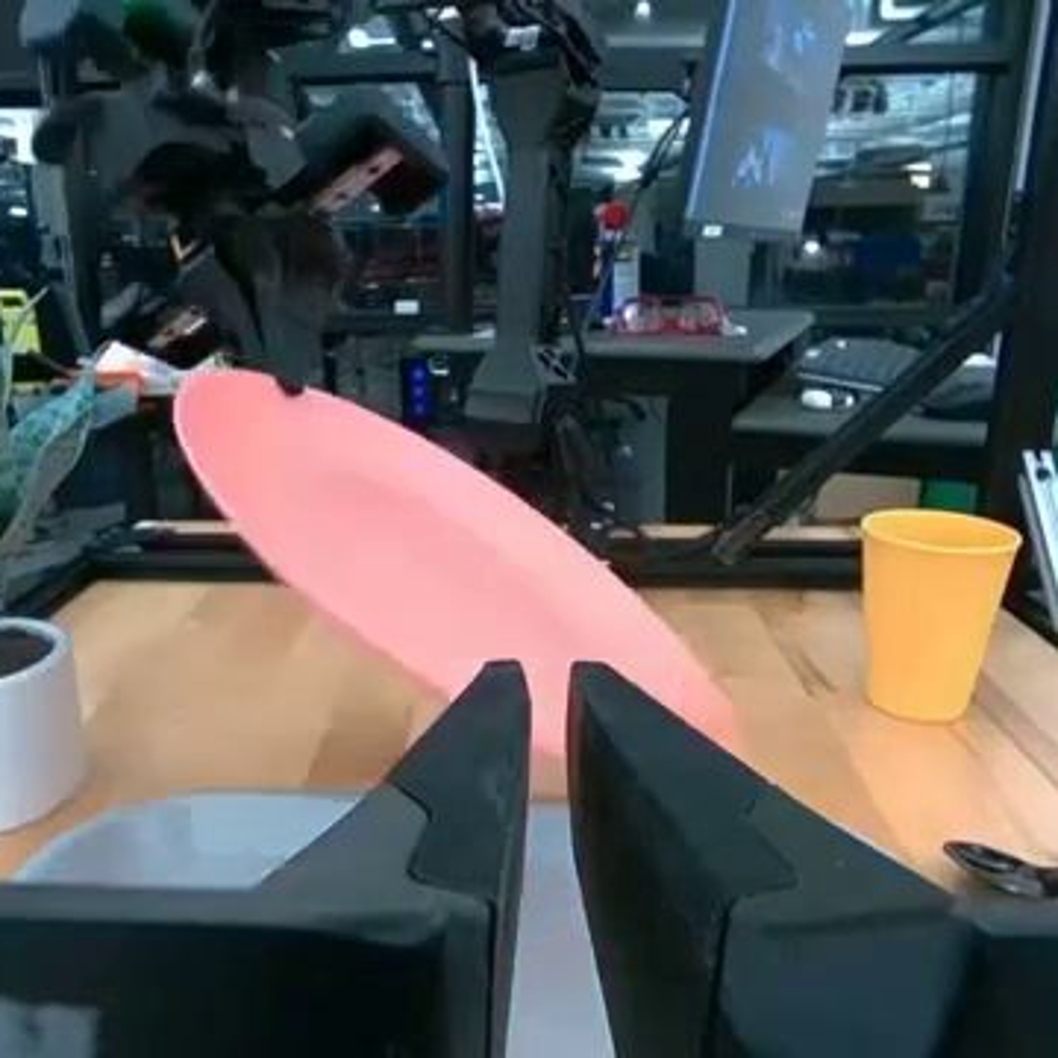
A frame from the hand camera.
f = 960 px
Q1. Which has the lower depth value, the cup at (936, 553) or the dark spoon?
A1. dark spoon

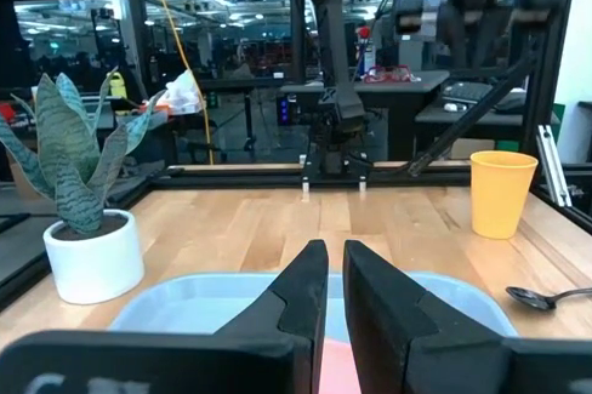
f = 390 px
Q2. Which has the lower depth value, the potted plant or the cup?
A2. potted plant

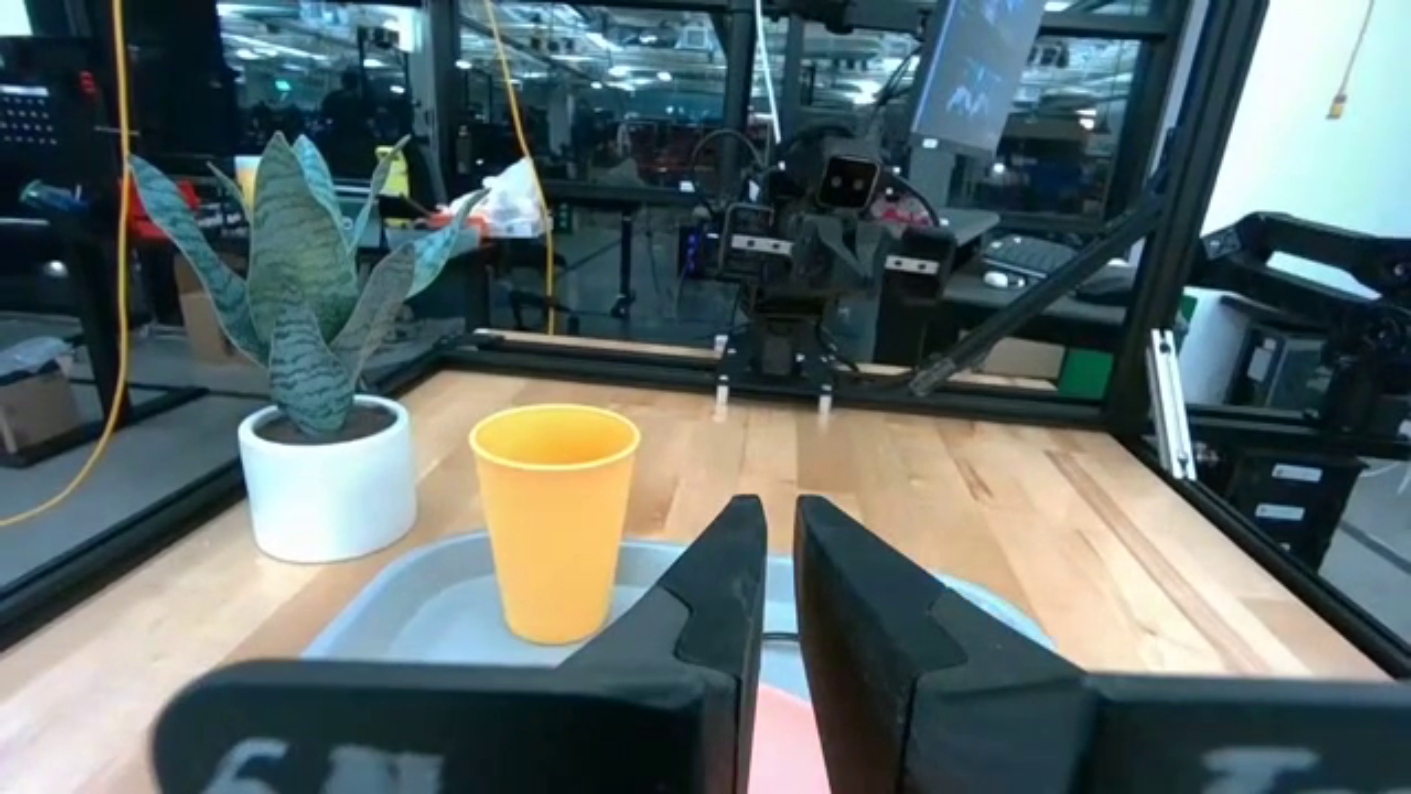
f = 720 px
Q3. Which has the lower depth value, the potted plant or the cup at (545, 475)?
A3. cup

